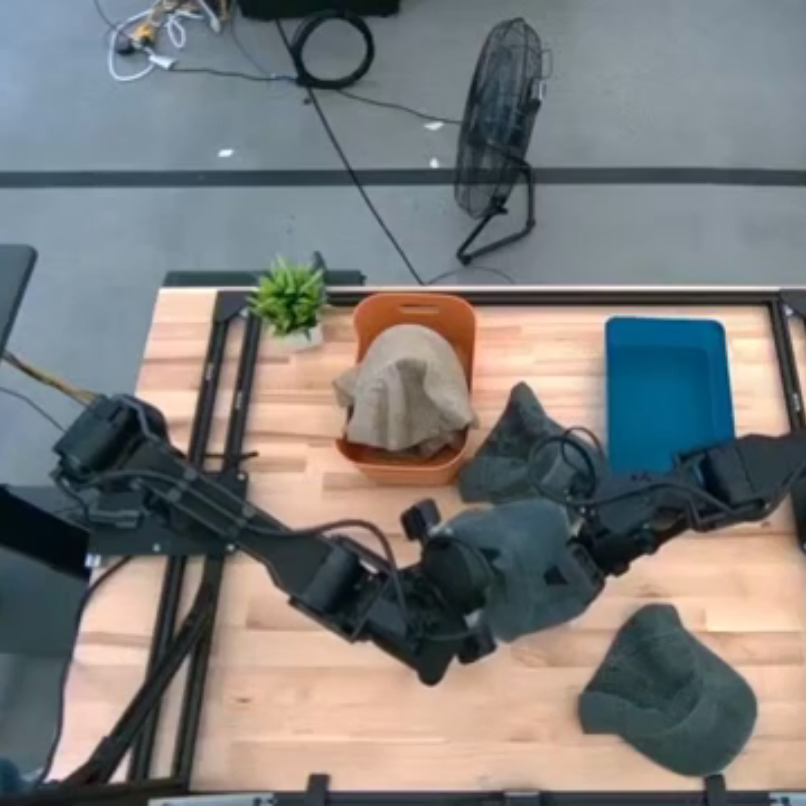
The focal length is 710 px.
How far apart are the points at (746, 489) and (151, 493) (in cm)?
54.4
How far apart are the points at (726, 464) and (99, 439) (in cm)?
59.3
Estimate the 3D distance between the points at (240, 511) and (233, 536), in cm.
2.3
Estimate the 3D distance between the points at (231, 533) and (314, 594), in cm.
9.3
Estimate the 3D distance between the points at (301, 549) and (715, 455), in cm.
40.6
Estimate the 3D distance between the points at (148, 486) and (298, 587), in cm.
15.8
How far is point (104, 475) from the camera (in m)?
0.632
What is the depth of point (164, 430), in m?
0.685
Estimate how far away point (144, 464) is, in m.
0.626
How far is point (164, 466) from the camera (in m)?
0.632
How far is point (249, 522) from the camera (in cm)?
65.2
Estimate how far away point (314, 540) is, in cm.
66.5
